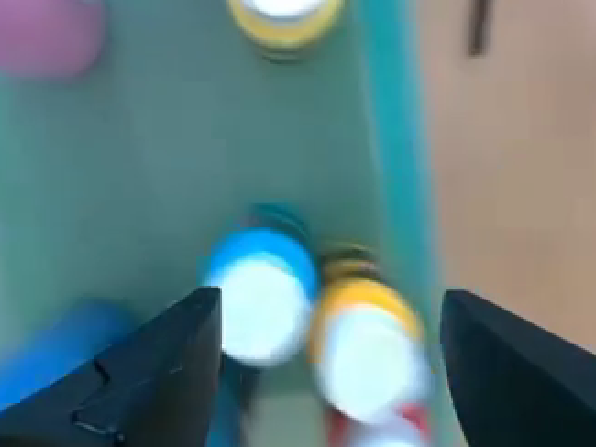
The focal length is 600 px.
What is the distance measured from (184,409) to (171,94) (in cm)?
18.6

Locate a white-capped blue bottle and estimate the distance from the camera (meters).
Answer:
(261, 301), 0.156 meters

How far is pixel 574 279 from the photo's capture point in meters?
0.26

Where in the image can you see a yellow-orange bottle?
(365, 332)

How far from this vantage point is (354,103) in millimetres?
246

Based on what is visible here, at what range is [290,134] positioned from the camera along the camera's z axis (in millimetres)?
248

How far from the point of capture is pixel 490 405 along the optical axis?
3.44 inches

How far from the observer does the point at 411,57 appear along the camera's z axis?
243 mm

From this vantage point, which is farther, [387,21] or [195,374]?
[387,21]

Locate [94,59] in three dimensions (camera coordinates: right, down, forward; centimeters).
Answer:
(-8.4, -6.8, 24.0)

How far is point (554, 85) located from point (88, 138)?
0.20 meters

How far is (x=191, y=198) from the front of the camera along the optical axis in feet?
0.82

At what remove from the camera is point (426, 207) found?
253mm

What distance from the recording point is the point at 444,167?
25.1 centimetres

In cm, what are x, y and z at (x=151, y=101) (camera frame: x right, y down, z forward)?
(-6.1, -5.1, 24.4)

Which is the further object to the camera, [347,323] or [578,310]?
[578,310]

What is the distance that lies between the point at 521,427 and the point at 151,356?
1.93 inches

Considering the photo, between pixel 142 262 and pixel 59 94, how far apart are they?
79mm
